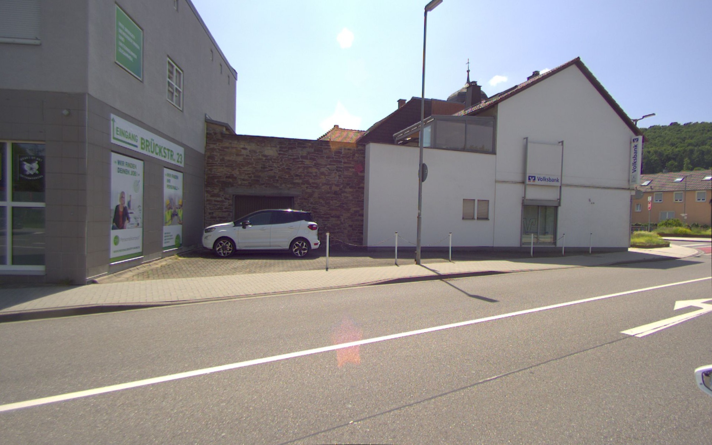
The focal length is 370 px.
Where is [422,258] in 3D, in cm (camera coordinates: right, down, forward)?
(227, 115, 1306)

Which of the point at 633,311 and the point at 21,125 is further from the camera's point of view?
the point at 21,125

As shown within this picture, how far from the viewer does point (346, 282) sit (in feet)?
27.0

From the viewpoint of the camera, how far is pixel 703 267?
13.0 metres

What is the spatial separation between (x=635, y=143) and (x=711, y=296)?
1541 centimetres

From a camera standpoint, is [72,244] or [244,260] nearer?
[72,244]

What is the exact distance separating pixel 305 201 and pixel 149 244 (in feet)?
21.9

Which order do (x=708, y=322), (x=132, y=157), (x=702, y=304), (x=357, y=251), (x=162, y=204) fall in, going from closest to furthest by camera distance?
(x=708, y=322), (x=702, y=304), (x=132, y=157), (x=162, y=204), (x=357, y=251)

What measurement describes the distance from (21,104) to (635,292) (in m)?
13.2

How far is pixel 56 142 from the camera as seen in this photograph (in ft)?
23.6

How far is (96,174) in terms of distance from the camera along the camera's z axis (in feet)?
25.4

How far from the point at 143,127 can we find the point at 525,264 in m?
12.4

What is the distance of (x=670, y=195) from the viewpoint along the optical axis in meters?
55.8

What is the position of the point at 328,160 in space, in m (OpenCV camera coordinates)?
(-1.33, -2.67, 15.76)

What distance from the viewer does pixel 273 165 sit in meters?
15.2

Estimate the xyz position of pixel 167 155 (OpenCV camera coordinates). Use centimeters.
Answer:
(-590, -207, 1125)

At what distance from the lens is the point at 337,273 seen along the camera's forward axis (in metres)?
9.13

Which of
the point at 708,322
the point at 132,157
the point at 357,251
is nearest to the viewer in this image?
the point at 708,322

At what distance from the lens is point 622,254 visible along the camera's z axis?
17.1m

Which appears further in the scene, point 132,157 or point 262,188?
point 262,188

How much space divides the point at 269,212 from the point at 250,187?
289cm

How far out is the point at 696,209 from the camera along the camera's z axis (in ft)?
173

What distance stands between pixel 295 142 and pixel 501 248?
10978 millimetres
